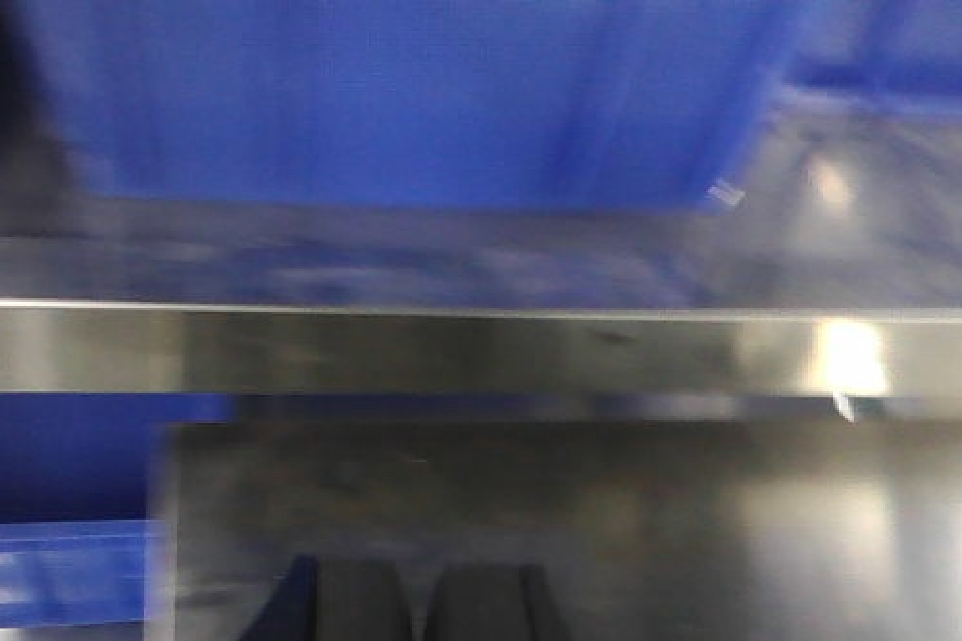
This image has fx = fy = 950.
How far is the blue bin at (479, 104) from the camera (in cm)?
41.7
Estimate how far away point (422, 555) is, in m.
0.446
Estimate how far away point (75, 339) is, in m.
0.393
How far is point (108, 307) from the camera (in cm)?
38.3
